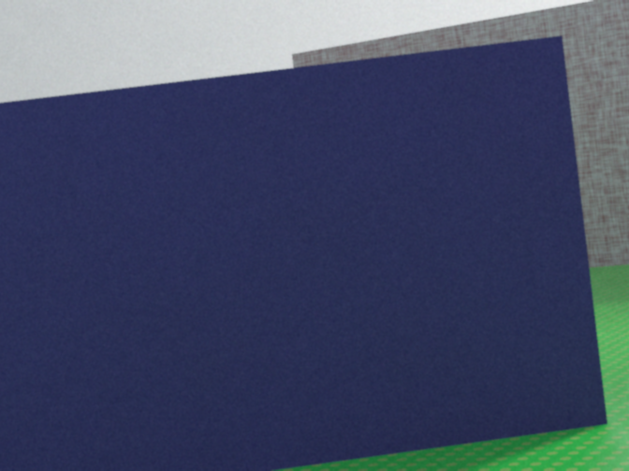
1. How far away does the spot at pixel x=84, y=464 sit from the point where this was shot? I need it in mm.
about 767 millimetres
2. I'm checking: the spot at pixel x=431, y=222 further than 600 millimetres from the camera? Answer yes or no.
yes
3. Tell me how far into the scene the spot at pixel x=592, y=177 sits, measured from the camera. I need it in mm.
about 1783 millimetres
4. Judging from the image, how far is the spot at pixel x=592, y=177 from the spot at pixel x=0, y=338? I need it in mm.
about 1157 millimetres
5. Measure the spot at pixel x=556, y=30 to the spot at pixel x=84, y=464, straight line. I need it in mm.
about 1177 millimetres
